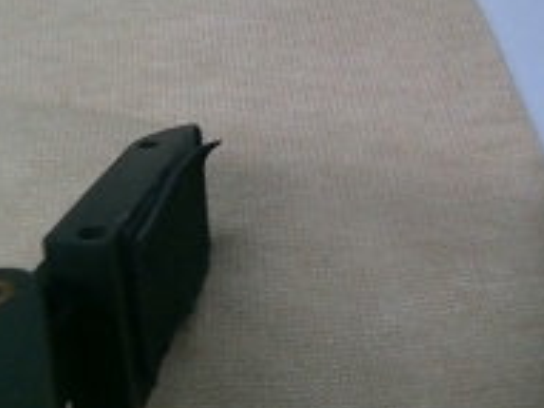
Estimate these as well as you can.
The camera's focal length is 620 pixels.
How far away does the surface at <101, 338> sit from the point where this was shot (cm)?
7.2 cm from the camera.
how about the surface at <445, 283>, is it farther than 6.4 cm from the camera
Yes
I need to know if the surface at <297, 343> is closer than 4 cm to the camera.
No
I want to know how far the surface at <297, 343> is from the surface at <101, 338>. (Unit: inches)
I get 1.5 in.
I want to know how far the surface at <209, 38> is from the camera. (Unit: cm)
12.6 cm from the camera.
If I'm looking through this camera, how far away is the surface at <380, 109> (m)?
Roughly 0.114 m.
